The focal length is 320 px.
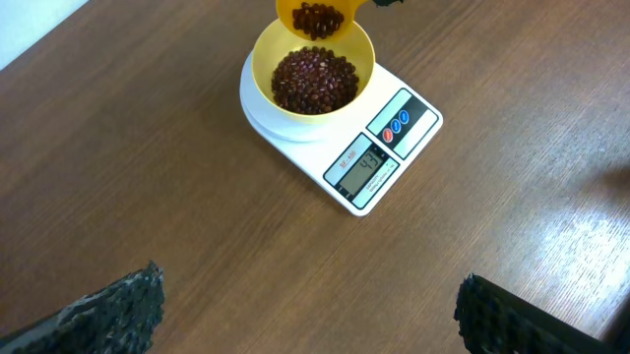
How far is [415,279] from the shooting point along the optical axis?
33.1cm

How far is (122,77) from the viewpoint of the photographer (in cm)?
41.2

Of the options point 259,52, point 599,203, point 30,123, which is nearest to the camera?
point 259,52

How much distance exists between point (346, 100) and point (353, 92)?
0.01 meters

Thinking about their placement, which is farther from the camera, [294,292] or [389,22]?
[389,22]

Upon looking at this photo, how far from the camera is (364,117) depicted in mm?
356

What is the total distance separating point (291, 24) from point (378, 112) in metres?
0.14

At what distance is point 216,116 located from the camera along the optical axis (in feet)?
1.28

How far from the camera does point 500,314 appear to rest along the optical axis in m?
0.08

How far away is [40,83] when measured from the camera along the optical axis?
0.41 metres

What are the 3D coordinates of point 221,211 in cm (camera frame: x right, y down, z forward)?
(-10.5, 3.9, 35.9)

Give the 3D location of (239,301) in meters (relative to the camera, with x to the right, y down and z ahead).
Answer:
(-0.079, 0.129, 0.332)

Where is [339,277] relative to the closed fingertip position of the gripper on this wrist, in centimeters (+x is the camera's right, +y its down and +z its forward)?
(2.5, 7.1, 24.0)

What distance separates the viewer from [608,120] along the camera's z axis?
36.7 cm

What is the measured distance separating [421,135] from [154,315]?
1.060ft

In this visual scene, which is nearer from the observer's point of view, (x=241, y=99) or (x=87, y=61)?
(x=241, y=99)

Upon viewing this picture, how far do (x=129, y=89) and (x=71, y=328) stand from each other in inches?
16.52

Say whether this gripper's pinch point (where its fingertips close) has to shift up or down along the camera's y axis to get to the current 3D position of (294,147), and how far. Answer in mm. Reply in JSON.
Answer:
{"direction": "up", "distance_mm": 66}

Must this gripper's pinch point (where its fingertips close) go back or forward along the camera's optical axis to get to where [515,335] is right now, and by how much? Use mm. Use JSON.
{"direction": "back", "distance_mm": 22}

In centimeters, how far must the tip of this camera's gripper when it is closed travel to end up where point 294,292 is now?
25.3

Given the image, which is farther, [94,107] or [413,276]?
[94,107]

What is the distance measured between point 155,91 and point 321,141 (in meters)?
0.23

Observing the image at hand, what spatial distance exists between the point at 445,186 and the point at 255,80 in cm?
23.2

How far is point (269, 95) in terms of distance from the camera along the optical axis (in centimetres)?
33.6

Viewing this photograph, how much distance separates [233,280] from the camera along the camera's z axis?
338 mm

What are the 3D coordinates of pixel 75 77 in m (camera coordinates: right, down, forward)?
(-0.316, -0.132, 0.415)

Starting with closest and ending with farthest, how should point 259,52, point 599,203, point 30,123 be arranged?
point 259,52
point 599,203
point 30,123
